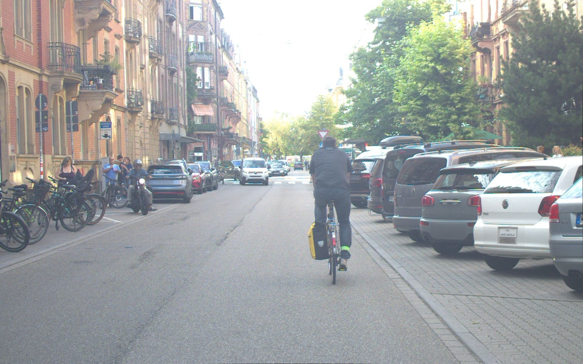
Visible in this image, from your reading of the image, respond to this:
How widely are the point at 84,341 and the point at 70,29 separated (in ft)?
98.8

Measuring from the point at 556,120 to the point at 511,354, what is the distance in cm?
2825

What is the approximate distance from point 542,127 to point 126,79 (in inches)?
852

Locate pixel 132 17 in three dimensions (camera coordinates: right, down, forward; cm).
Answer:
(-784, -797, 5192)

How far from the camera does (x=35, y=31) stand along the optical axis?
3327 centimetres

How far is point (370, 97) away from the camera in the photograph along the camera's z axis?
7473 centimetres

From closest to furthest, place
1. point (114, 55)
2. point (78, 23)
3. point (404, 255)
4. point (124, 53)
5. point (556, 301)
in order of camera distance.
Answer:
point (556, 301) → point (404, 255) → point (78, 23) → point (114, 55) → point (124, 53)

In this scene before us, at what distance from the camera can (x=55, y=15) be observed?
3507cm

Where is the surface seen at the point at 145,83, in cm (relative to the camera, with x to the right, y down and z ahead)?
(-763, -497, 5509)

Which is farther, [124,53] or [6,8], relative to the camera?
[124,53]

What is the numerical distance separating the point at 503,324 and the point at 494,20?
54952 millimetres

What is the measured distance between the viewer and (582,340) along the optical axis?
27.9 feet

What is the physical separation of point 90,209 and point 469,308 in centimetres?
1338

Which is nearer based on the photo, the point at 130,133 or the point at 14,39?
the point at 14,39

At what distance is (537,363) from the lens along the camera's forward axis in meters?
7.80

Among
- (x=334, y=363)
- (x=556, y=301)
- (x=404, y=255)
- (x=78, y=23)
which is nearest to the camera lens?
(x=334, y=363)

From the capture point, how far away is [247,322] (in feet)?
32.5

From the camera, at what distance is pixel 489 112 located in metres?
55.3

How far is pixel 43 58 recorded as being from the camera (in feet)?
110

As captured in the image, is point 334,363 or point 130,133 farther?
point 130,133

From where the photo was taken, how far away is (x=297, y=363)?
25.9ft

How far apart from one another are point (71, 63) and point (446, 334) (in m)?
29.8

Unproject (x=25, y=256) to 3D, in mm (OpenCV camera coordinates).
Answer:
(-4131, 1219, 16314)
